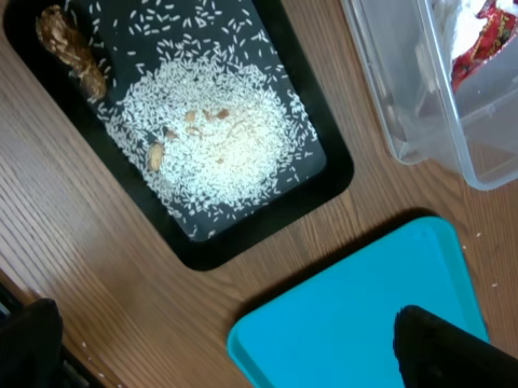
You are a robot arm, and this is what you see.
Input: Relative to the hand, does the black tray @ (205,254) fall on the left or right? Tell me briefly.
Output: My answer: left.
Input: Say whether the teal tray @ (311,341) is left of the gripper.
Output: No.
Input: remaining end effector advance to the black tray @ (205,254)? Report lengths in centimeters. Roughly is fine. Answer in a sentence.
Output: That'd be 23 centimetres.
